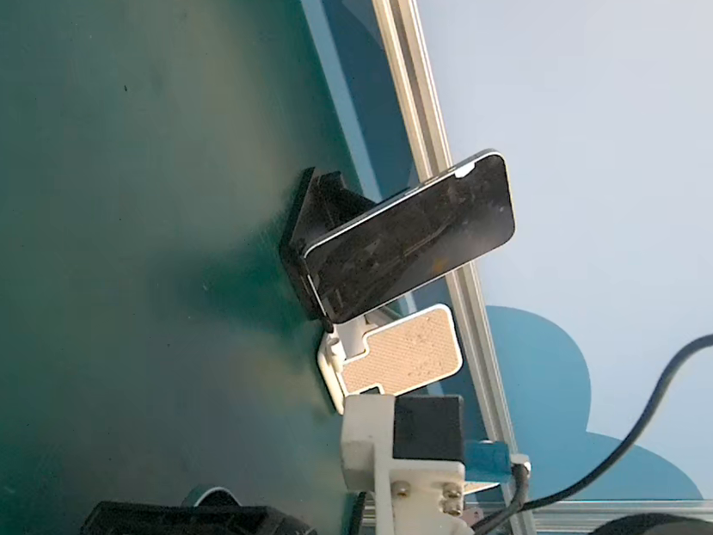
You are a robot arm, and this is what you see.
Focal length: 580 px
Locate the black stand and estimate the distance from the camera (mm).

(325, 204), 485 millimeters

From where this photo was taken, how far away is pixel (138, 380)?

247 millimeters

